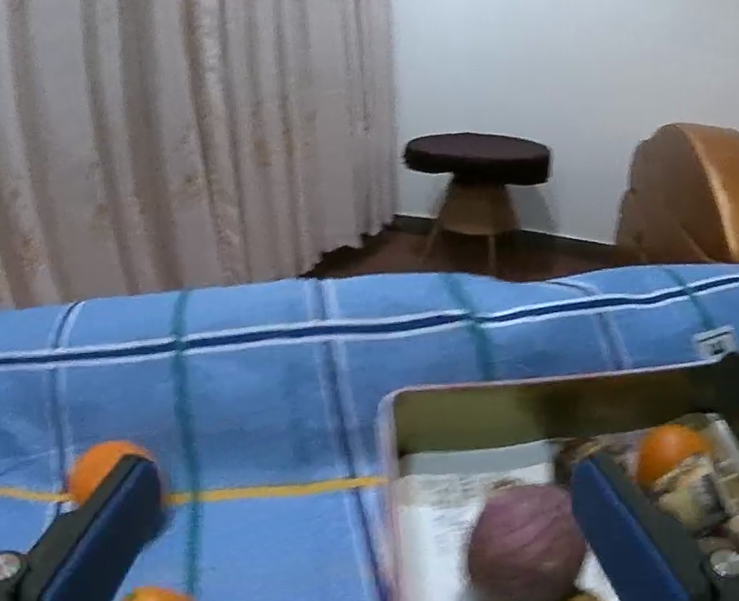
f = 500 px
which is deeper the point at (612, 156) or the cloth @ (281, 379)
the point at (612, 156)
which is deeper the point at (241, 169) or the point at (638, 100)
the point at (638, 100)
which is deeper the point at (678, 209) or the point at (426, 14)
the point at (426, 14)
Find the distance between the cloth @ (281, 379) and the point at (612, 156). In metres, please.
2.3 meters
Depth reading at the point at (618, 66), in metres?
1.9 meters
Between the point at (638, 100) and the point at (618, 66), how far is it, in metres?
0.2 meters
